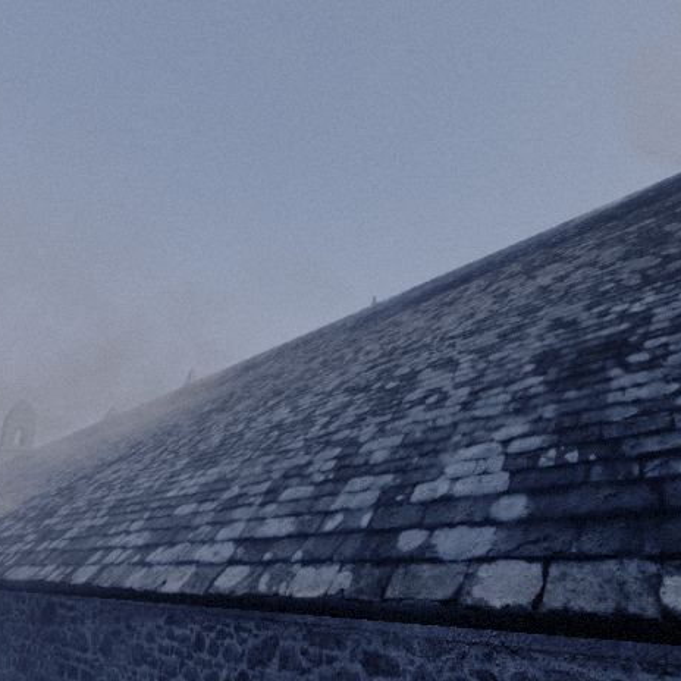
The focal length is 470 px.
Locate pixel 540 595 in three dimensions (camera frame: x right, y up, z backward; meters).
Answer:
(1.22, -1.55, -2.76)

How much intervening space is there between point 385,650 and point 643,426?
8.69 ft

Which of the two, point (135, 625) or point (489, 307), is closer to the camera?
point (135, 625)

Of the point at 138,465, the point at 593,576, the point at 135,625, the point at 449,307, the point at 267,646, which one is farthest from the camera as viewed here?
the point at 138,465

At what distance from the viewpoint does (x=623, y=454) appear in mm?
3367

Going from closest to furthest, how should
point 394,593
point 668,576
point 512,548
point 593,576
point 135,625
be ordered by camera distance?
point 668,576 < point 593,576 < point 512,548 < point 394,593 < point 135,625

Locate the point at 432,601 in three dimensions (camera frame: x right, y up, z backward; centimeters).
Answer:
(64, -180, -319)

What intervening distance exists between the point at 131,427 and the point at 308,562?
17.2 meters

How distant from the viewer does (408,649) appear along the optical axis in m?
3.44

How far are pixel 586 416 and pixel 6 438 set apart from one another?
3914cm

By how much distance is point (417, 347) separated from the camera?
26.3 feet

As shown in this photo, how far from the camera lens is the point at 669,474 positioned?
2982 mm

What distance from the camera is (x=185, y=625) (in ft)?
17.8

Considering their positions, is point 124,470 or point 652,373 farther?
point 124,470

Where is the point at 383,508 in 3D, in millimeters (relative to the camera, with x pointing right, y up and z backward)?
(433, -1625, -4505)

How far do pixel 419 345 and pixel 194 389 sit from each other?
13035 millimetres

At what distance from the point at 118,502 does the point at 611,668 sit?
9.49 m

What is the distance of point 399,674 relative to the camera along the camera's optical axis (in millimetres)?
3450

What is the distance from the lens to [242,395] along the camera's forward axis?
41.3 feet

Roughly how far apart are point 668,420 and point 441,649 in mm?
2387

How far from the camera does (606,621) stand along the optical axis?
246 centimetres

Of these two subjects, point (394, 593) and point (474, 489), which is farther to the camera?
point (474, 489)

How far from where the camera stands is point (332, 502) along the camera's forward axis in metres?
5.14
